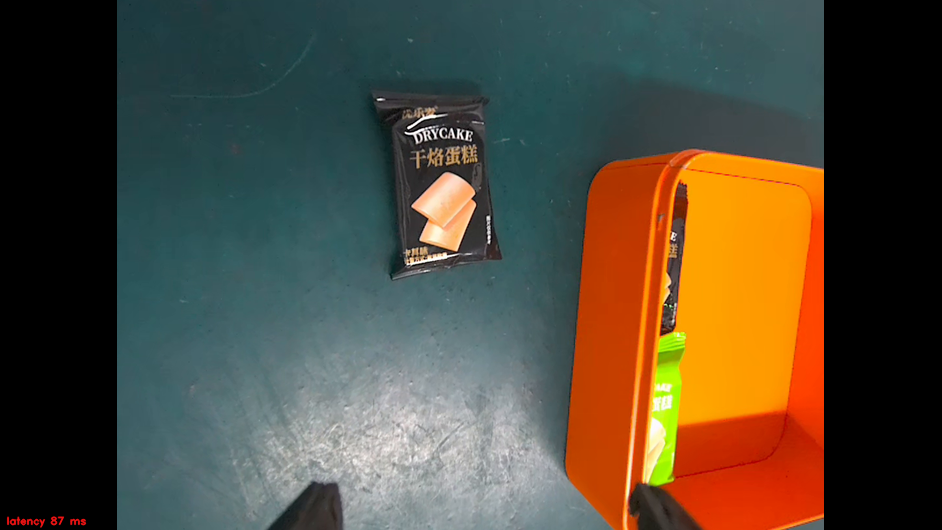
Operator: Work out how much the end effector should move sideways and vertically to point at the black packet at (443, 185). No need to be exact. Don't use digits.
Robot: two centimetres left, three centimetres up
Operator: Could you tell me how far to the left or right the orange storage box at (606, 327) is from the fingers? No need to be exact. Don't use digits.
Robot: six centimetres right
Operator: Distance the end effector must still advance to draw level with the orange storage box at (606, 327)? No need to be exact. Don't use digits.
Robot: twelve centimetres
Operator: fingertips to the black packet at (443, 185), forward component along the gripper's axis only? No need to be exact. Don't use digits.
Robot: twelve centimetres
